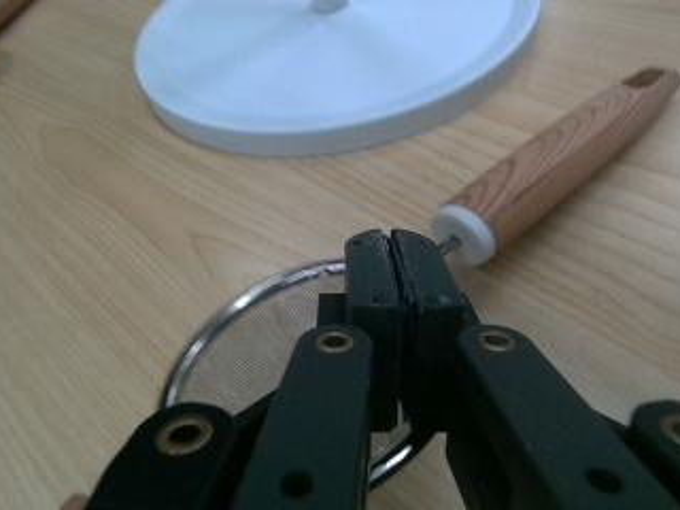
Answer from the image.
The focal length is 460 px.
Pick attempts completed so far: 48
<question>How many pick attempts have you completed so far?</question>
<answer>I have completed 48 pick attempts so far.</answer>
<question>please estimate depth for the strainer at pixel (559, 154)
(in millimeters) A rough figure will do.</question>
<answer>Looking through the camera, the strainer at pixel (559, 154) is about 138 millimeters away.</answer>
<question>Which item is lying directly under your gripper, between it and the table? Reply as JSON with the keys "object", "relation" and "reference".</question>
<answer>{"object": "mesh strainer", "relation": "under", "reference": "gripper"}</answer>
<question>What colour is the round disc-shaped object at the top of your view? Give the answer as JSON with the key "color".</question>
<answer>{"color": "white"}</answer>
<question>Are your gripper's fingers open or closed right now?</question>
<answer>They are closed.</answer>
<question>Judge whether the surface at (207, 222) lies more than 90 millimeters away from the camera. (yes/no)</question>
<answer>Yes</answer>
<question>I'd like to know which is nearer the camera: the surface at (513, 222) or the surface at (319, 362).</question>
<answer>Of the surface at (319, 362) and the surface at (513, 222), the one nearer the lens is the surface at (319, 362).</answer>
